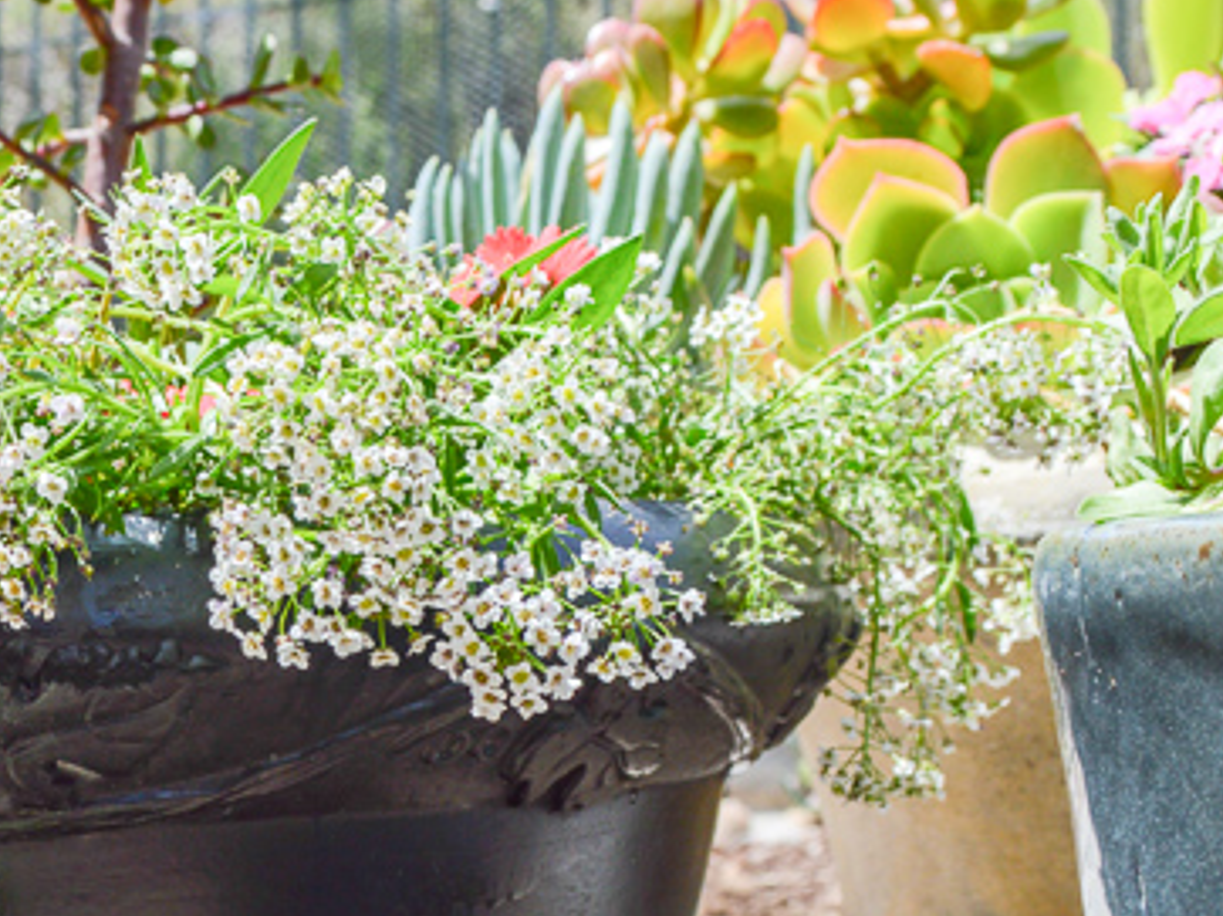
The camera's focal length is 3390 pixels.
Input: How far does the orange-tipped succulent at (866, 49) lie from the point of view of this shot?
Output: about 1.170 m
